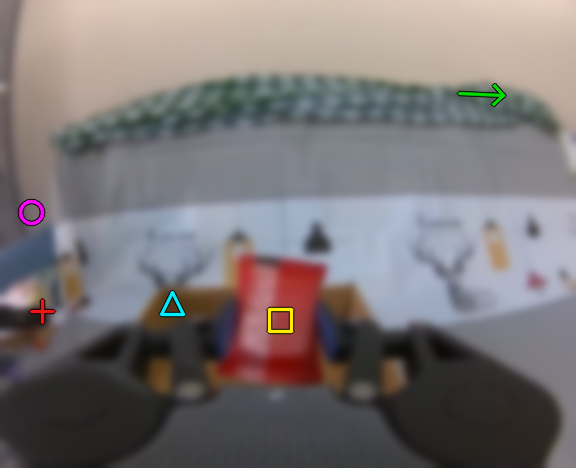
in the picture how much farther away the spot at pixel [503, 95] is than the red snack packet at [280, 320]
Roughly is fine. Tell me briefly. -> Approximately 51 cm.
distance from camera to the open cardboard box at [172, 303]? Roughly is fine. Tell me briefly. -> I'd estimate 39 cm.
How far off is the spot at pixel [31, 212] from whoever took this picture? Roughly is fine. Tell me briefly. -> Looks like 78 cm.
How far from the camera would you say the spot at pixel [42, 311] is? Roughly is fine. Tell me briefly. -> The spot at pixel [42, 311] sits about 17 cm away.
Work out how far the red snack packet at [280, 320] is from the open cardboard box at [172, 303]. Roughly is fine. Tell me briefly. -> That's roughly 32 cm.
